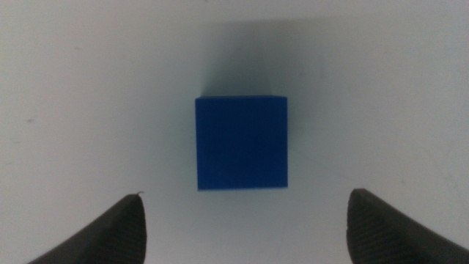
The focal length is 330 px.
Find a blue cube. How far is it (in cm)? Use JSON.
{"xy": [239, 121], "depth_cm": 18.1}
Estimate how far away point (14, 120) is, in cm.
21.5
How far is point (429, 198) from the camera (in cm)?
23.6
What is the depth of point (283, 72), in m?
0.221
